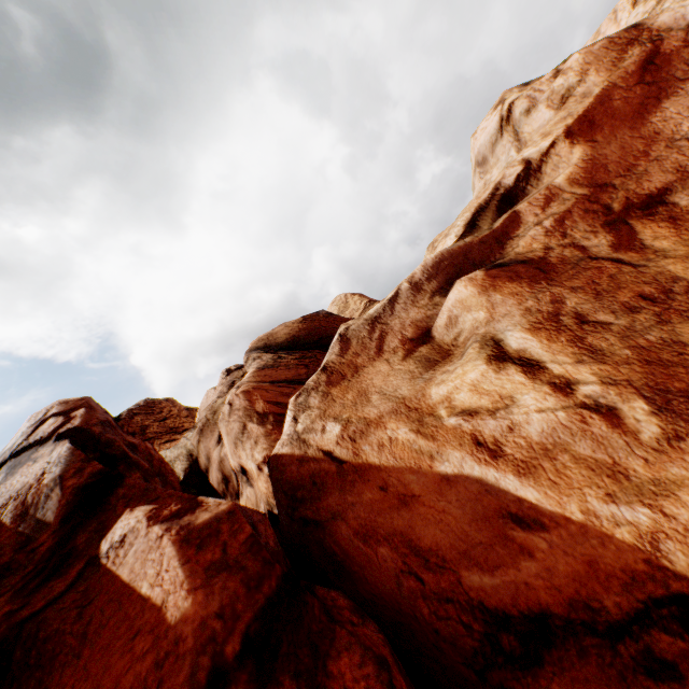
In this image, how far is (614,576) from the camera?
367cm

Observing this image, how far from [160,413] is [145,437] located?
358cm

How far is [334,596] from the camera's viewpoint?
3.90 meters

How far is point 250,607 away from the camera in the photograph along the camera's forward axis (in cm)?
291

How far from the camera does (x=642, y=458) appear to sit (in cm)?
408

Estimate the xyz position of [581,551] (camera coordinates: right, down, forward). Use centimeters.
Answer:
(269, 235, 390)

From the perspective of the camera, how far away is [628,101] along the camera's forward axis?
242 inches

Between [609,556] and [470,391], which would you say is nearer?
[609,556]

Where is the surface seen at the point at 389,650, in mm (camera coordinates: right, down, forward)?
(446, 3056, 3438)

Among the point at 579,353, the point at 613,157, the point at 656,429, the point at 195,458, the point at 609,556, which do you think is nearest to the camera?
the point at 609,556

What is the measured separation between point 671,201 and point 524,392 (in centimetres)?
418

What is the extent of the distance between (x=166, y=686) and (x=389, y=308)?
249 inches

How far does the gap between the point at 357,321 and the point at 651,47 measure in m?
7.10

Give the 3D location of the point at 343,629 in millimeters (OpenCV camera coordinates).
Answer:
(-5, 2707, 3275)

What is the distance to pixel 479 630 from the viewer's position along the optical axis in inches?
159

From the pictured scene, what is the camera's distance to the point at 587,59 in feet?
21.2

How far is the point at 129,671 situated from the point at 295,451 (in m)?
4.04

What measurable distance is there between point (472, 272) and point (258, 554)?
5.97 metres

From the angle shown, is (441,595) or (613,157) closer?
(441,595)

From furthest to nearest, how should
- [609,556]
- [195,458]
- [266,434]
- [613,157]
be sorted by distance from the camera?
[195,458] → [266,434] → [613,157] → [609,556]

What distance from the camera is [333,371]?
296 inches

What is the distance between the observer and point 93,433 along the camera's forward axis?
575 cm

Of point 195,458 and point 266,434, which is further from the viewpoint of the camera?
point 195,458
